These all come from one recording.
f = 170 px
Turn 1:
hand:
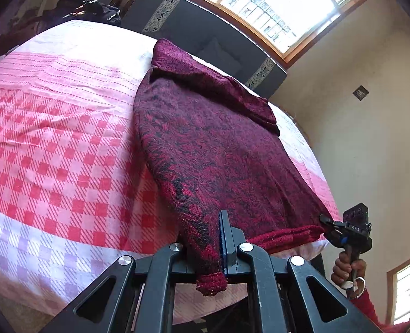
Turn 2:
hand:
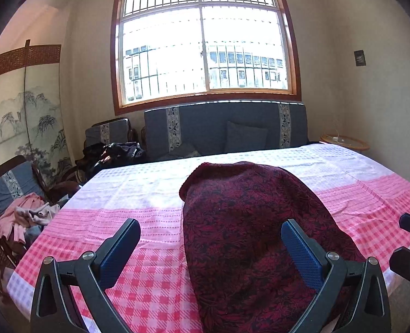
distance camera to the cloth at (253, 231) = 19.6 centimetres
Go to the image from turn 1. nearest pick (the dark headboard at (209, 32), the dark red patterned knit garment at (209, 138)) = the dark red patterned knit garment
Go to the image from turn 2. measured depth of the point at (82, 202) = 47.7 centimetres
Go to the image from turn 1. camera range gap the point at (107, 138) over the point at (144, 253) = 4.2 centimetres
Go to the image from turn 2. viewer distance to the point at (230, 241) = 18.4 centimetres
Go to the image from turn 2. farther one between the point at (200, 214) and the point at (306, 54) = the point at (306, 54)
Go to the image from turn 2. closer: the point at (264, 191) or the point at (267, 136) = the point at (264, 191)
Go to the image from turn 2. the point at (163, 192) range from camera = 51.7 centimetres
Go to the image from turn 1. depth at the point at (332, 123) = 144.3 centimetres
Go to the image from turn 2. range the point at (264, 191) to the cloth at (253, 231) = 8.1 centimetres
